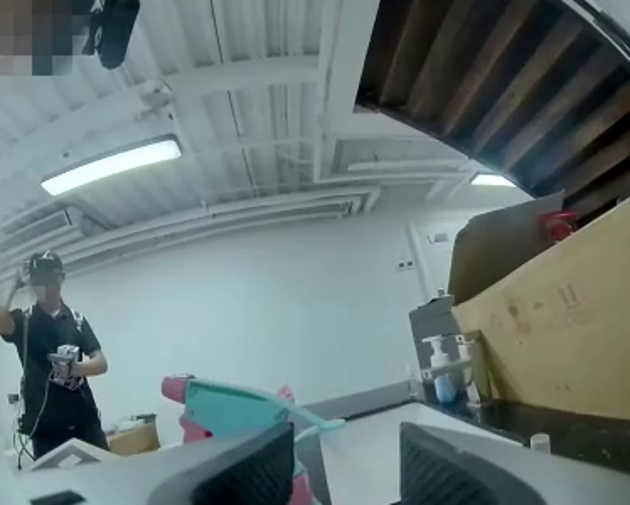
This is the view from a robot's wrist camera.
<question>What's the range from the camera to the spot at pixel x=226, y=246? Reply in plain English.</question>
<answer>About 2.75 metres.</answer>
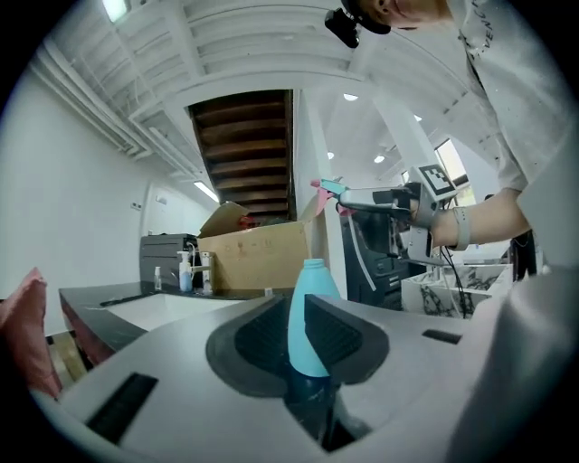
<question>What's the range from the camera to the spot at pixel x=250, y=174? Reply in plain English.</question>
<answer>About 1.98 metres.</answer>
